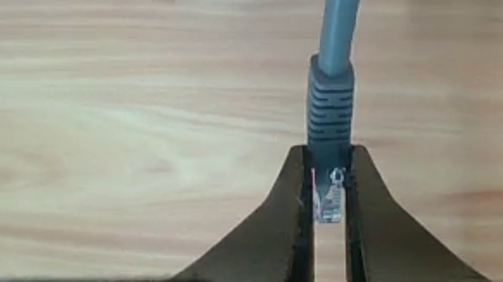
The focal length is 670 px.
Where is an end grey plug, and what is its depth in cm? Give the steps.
Pixel: (329, 90)
Edge pixels: (331, 76), (331, 220)
Apparent size = 220 - 76 = 144 px
Real size: about 3.3 cm
Depth = focal length * real size / apparent size = 670 * 3.3 / 144 = 15.4 cm
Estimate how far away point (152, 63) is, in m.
0.214
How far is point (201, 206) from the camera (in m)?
0.255
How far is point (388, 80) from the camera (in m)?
0.202
